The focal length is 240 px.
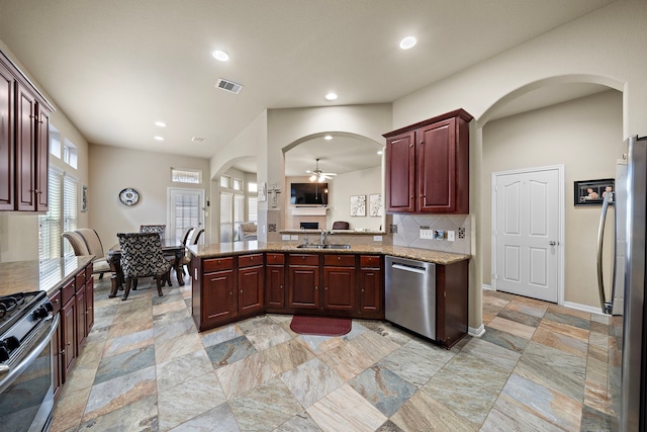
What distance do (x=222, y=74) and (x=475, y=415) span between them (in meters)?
3.90

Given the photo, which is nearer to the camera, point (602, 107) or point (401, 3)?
point (401, 3)

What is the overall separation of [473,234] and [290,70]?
275cm

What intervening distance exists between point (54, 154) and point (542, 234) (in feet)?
25.0

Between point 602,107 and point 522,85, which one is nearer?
point 522,85

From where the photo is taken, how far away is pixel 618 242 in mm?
1354

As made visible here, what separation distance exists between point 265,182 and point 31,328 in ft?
9.11

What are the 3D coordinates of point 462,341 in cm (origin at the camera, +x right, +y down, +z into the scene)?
(147, 132, 252)

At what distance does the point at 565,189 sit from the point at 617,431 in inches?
124

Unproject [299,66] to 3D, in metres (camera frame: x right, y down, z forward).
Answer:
(-0.26, -1.65, 2.64)

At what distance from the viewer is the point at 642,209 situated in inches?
44.4

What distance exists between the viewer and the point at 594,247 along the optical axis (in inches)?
126

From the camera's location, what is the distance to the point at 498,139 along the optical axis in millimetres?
3986

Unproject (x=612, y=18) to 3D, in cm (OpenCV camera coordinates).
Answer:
(224, -153, 185)

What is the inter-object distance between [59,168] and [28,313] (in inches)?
159

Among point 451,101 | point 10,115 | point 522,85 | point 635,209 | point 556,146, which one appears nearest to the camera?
point 635,209

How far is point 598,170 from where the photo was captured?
3154 millimetres

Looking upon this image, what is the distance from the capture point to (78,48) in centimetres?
231

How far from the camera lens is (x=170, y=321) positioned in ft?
9.66

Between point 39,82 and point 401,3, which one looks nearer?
point 401,3

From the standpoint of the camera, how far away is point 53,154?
3.64 m

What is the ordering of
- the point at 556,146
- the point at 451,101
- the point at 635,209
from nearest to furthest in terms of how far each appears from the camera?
the point at 635,209, the point at 451,101, the point at 556,146

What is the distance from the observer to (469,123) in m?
2.60
